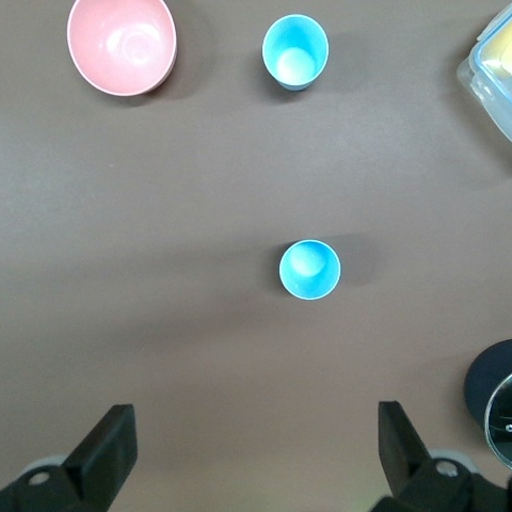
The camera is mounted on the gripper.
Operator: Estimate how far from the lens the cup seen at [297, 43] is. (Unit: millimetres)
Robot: approximately 519 mm
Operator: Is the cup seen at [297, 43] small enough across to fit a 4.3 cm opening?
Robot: no
